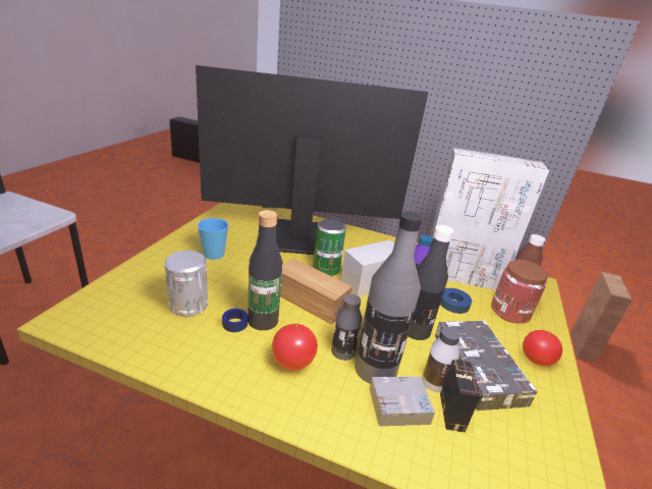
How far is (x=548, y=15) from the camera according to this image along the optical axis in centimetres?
107.8

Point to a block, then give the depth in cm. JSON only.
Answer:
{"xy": [313, 290], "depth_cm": 81.6}

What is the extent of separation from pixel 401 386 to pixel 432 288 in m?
0.184

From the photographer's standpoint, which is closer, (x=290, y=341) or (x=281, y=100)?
(x=290, y=341)

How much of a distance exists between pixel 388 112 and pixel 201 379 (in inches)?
27.01

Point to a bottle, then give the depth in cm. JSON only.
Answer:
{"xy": [346, 328], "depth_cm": 70.4}

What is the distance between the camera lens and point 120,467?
1262 millimetres

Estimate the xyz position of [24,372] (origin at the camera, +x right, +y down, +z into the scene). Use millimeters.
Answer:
(-1109, 471, 1522)

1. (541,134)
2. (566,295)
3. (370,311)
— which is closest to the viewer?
(370,311)

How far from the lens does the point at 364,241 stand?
44.64 inches

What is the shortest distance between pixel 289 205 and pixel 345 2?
2.162 ft

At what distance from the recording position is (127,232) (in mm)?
2456

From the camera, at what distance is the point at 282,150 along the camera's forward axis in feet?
3.249

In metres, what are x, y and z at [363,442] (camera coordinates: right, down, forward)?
(0.054, 0.289, 0.603)

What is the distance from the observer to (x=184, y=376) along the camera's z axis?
26.43 inches

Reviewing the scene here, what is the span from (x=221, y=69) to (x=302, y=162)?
265 mm

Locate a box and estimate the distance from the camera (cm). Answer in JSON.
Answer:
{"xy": [486, 213], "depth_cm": 91.1}

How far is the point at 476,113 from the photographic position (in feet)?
4.060

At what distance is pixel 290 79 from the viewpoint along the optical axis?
2.993 ft

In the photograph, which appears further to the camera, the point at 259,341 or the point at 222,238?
the point at 222,238
